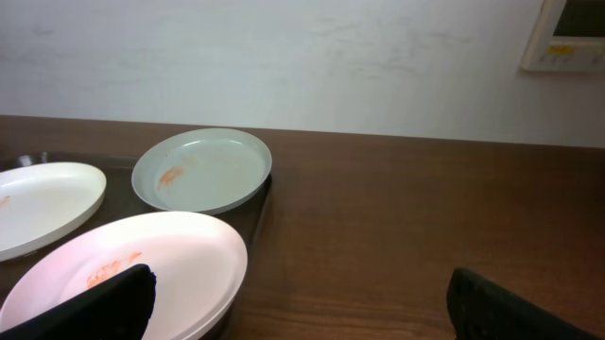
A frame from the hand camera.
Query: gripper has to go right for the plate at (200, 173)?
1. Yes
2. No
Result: 2
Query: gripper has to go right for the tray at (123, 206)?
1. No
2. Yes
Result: 1
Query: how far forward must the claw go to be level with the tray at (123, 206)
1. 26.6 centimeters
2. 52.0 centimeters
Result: 1
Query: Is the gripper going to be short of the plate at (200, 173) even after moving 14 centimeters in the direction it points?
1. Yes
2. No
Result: 1
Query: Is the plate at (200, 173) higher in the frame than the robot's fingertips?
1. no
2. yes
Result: 2
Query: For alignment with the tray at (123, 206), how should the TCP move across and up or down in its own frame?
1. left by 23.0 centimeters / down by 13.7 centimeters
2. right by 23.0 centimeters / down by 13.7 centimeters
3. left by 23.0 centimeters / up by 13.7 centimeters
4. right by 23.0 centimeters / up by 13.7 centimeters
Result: 1
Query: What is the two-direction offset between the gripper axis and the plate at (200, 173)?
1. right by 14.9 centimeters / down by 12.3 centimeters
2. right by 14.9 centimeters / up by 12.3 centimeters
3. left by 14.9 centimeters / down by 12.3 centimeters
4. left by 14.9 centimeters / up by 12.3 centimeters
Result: 3
